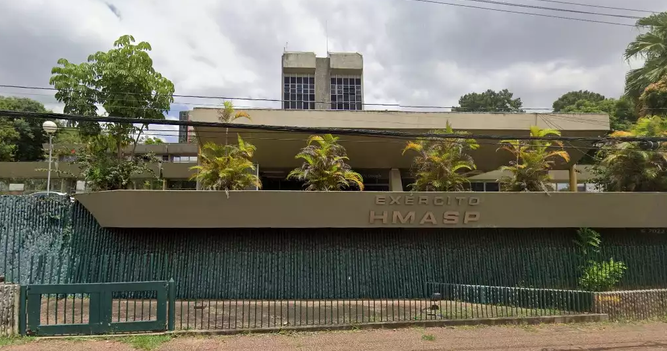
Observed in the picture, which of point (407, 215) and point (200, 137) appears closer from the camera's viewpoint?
point (407, 215)

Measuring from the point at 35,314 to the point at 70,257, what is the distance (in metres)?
4.25

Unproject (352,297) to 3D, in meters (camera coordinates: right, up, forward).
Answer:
(0.58, -3.54, 12.43)

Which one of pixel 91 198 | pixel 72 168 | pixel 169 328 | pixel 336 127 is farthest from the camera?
pixel 72 168

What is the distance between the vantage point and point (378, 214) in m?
12.7

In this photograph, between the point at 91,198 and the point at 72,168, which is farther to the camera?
the point at 72,168

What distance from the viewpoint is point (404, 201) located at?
41.7 ft

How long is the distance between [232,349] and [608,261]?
11.0m

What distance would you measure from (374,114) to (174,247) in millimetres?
8272

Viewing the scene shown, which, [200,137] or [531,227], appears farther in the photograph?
[200,137]

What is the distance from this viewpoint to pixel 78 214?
41.6 ft

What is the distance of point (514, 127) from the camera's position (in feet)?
52.5

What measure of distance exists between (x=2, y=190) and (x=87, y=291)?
24.4 meters

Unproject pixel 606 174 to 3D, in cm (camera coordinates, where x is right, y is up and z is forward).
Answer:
(996, 5, 1510)

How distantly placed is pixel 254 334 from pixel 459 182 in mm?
7859

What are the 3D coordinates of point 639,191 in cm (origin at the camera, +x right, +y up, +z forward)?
(1038, -56, 1398)

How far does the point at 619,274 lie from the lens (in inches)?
478

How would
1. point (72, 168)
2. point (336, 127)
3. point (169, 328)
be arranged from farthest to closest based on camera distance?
point (72, 168), point (336, 127), point (169, 328)

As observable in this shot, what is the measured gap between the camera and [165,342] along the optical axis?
8251mm

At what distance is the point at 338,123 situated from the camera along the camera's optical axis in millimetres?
15823

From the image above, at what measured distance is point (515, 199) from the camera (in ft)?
42.5

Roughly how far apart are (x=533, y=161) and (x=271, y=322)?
952cm

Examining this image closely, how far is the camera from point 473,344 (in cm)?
807
